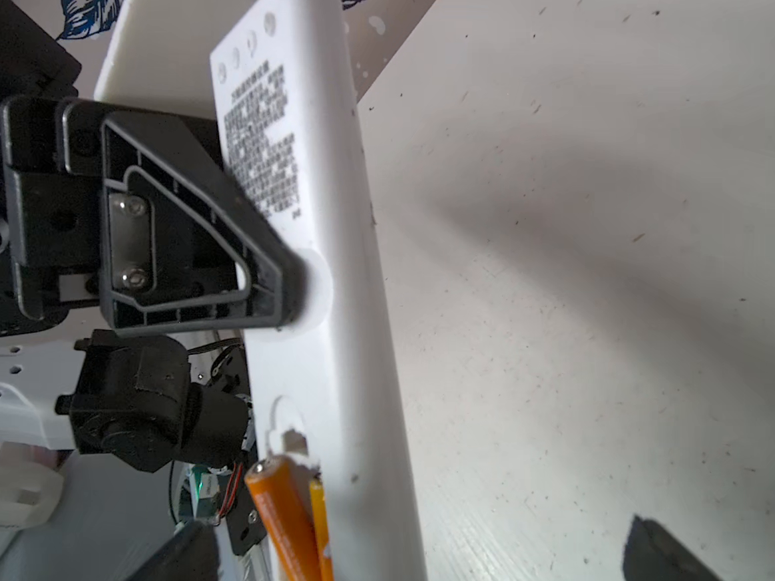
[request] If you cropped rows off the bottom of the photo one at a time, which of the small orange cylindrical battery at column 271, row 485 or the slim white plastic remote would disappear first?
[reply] the small orange cylindrical battery
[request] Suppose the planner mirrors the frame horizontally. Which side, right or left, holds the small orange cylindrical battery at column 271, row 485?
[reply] right
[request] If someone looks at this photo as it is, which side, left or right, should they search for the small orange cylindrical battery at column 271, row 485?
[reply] left
